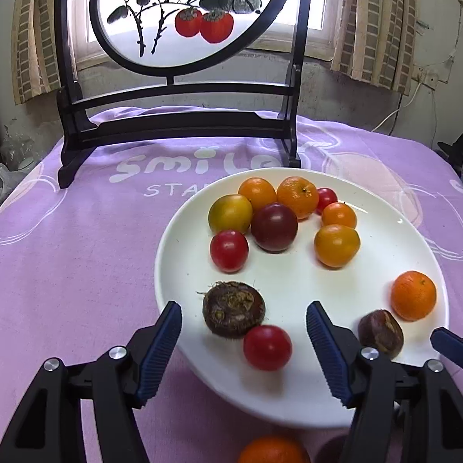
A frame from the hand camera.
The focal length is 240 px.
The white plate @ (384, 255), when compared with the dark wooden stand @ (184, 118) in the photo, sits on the right.
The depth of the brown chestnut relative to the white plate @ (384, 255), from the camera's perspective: closer.
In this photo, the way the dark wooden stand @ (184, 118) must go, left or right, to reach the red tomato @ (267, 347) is right.
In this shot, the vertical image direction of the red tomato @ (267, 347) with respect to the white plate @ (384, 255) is down.
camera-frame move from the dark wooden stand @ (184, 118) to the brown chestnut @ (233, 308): 0.079 m right, 0.227 m down and 0.157 m back
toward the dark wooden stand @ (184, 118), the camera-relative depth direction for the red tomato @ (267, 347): farther
